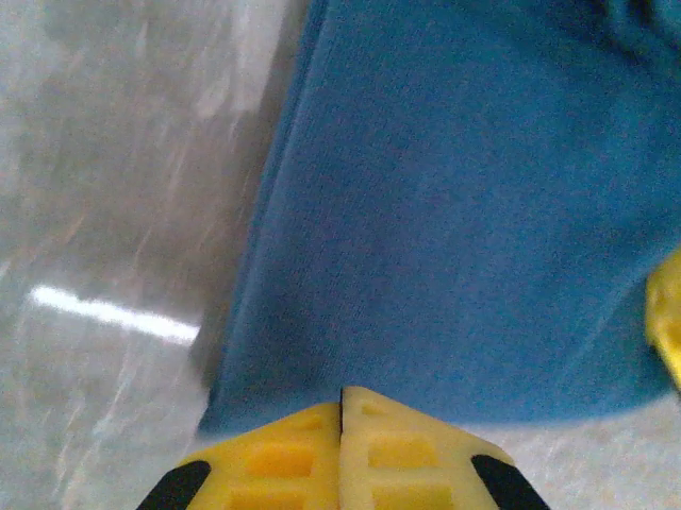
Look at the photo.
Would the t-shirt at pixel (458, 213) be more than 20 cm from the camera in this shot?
no
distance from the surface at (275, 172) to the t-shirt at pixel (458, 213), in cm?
Just about 6.1 cm.
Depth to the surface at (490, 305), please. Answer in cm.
Somewhere near 15.1 cm.
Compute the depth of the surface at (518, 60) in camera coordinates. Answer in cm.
About 11.0 cm from the camera.
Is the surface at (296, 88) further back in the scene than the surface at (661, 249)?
no
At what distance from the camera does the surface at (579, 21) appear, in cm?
11.1 cm, roughly.
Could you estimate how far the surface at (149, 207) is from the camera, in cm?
About 8.9 cm from the camera.
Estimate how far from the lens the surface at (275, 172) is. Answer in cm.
It's about 9.5 cm away.
